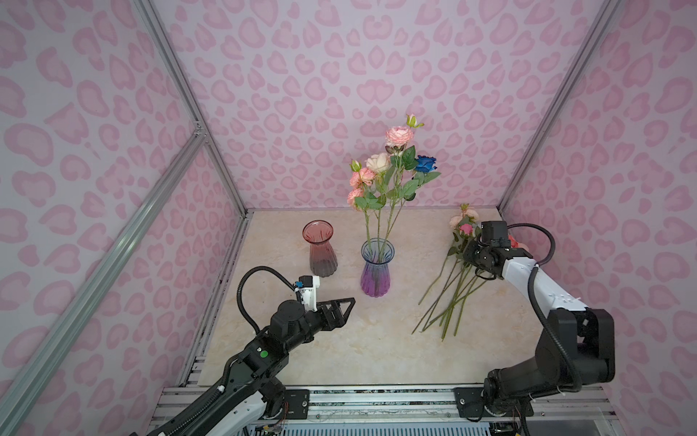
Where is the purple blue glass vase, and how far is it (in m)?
(378, 253), 0.870 m
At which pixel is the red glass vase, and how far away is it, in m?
(323, 262), 0.939 m
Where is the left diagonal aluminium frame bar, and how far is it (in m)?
(174, 172), 0.786 m
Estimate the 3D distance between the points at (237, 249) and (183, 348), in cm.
40.1
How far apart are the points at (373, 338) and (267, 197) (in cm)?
75.7
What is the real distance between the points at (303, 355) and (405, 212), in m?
0.738
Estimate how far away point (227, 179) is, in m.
1.113
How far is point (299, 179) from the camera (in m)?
1.148
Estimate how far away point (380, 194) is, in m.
0.796
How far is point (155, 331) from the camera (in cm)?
75.7
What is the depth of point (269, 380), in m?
0.574
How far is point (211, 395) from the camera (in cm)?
48.8
